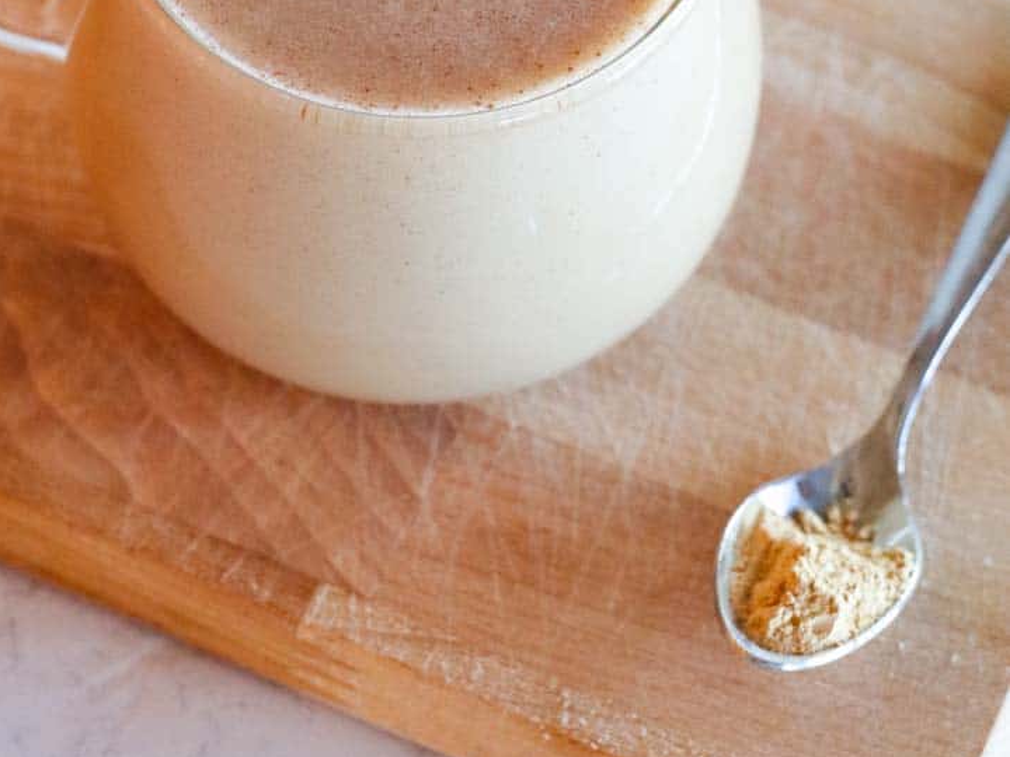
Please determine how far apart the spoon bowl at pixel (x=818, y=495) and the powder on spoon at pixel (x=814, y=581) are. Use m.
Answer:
Approx. 0.017 m.
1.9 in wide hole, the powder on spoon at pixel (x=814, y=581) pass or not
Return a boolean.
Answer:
True
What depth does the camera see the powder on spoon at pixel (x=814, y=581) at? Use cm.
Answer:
Approx. 39.4 cm.
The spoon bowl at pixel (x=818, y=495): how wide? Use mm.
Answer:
Approx. 26 mm.
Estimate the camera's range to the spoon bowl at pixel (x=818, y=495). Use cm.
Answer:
Approx. 40.8 cm.
